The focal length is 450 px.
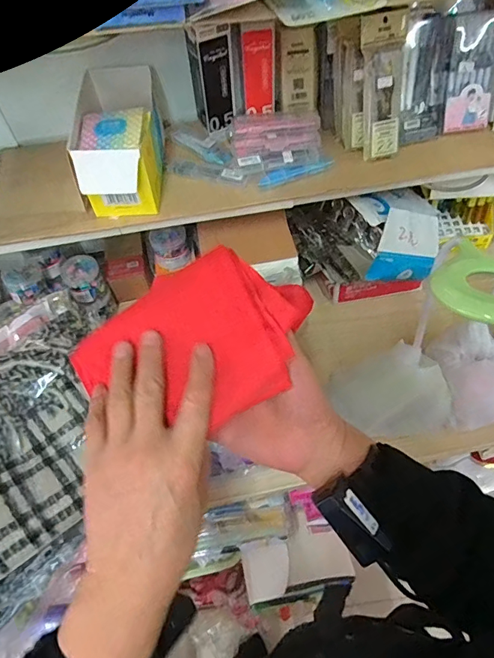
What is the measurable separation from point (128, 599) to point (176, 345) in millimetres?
186

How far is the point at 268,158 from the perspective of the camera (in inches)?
24.22

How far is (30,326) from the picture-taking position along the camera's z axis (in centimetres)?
59.5

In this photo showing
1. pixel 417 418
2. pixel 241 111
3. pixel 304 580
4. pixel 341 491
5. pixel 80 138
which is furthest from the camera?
pixel 304 580

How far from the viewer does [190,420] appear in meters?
0.33

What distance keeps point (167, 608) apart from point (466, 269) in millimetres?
335

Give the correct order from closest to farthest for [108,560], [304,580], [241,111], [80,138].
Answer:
1. [108,560]
2. [80,138]
3. [241,111]
4. [304,580]

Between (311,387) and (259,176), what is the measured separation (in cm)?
34.6

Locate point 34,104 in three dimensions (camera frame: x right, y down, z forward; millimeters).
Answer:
(-312, -331, 657)

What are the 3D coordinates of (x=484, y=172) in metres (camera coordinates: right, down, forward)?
(0.347, -0.229, 0.653)

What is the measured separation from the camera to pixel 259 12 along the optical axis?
44.9 cm

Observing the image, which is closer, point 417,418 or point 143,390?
point 143,390

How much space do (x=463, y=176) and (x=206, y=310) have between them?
491 millimetres

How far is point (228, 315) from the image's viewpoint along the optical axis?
0.38m

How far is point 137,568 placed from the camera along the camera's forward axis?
0.30m

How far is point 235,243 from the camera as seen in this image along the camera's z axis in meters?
0.68

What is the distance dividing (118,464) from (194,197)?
0.42m

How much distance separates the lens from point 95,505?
0.32 metres

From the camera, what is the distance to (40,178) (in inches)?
25.65

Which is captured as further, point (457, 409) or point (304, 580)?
point (304, 580)

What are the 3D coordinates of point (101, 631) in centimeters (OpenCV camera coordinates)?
(-9.4, 19.6, 28.8)

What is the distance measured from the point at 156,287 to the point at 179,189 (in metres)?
0.27

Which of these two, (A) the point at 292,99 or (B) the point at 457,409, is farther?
(A) the point at 292,99
